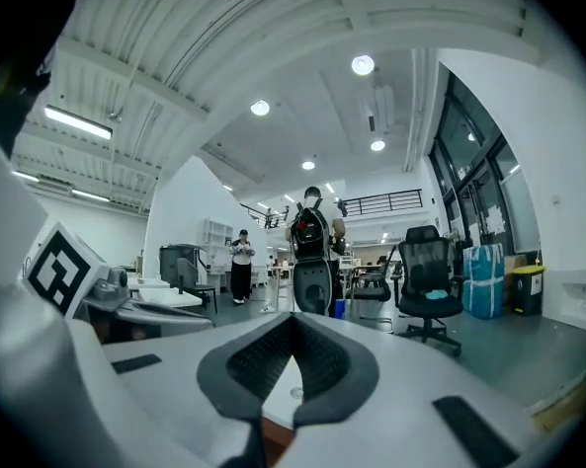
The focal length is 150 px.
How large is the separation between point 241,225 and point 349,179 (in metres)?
4.982

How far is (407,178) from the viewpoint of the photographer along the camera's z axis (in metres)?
4.980

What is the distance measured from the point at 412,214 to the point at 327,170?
3.976m

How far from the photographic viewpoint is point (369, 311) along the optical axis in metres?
2.042

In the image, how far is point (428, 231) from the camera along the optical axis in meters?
1.193

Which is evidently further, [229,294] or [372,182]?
[372,182]

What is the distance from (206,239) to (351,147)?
5.953m

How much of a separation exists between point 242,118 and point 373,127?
409.7cm

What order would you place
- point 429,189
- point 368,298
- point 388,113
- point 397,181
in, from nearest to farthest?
1. point 368,298
2. point 388,113
3. point 429,189
4. point 397,181

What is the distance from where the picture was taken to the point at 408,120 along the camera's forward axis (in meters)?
3.427

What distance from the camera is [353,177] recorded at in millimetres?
6063

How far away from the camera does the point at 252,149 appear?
18.459 ft

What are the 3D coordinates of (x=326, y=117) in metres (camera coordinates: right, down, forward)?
(1.077, -3.808, 4.119)

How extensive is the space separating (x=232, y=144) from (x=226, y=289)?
17.652 ft

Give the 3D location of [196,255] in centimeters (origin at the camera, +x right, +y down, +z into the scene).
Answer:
(-155.5, 33.3, 214.6)

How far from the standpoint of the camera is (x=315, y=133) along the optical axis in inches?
189.01

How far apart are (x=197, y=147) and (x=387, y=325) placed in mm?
3296

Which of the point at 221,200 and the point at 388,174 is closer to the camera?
the point at 221,200

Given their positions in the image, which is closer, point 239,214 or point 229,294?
point 229,294

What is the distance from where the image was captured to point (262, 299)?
3093 mm

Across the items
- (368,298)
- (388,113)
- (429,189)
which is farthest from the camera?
(429,189)

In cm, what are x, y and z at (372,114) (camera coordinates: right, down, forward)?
(209.0, -323.5, 309.0)

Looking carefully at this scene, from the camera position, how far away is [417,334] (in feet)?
2.857
